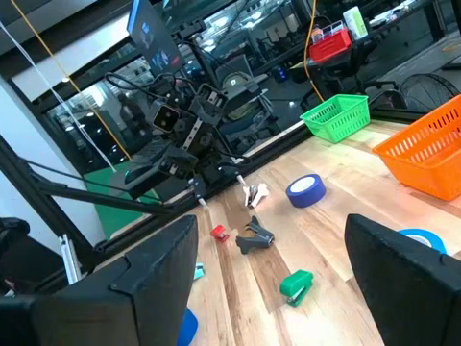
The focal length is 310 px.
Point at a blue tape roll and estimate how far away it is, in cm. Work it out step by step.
Location: (305, 191)
Opposite edges: (289, 199), (322, 182)
Size in the image = √((322 − 289)² + (199 − 182)²) = 37 px
Physical size ≈ 6.0 cm
Distance from the camera = focal length × physical size / size in the image = 310 × 6.0 / 37 = 50.3 cm
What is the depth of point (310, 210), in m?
0.48
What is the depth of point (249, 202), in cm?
60.7
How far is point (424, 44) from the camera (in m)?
4.44
